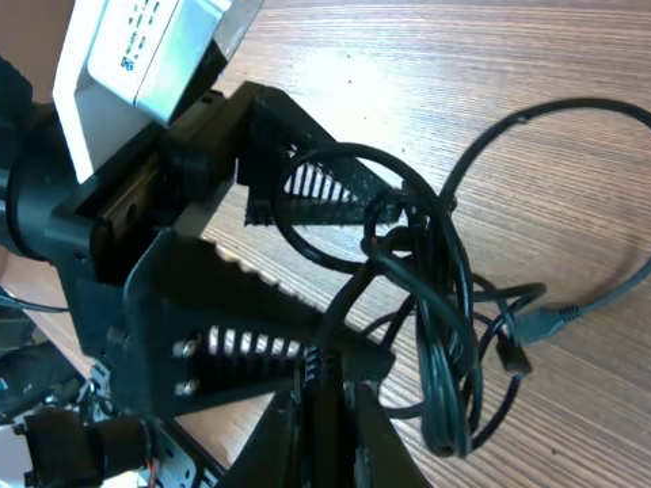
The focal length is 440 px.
**Question:** How far off is the point at column 286, row 350 from whoever took this picture?
(1) 13.9 cm
(2) 29.0 cm
**Answer:** (1) 13.9 cm

**Question:** So which is further, the point at column 636, row 156 or the point at column 68, row 251?
(1) the point at column 68, row 251
(2) the point at column 636, row 156
**Answer:** (2) the point at column 636, row 156

**Question:** How far is it from the point at column 176, row 166 over to the point at column 68, row 251?
(1) 2.7 cm
(2) 4.6 cm
**Answer:** (2) 4.6 cm

**Question:** What is the distance between the camera and the point at column 172, row 220?
(1) 9.9 cm
(2) 15.5 cm
**Answer:** (2) 15.5 cm

**Question:** What's the depth of the point at column 502, row 126 in this frame?
(1) 33.9 cm
(2) 17.0 cm
**Answer:** (1) 33.9 cm

